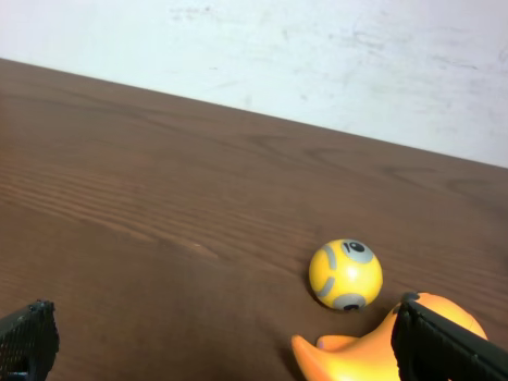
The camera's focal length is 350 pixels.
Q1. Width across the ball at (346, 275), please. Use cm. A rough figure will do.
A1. about 6 cm

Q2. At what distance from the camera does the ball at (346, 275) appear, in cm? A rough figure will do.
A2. about 27 cm

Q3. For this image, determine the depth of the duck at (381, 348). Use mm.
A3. about 212 mm

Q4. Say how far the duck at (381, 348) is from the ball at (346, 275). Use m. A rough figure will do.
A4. about 0.07 m

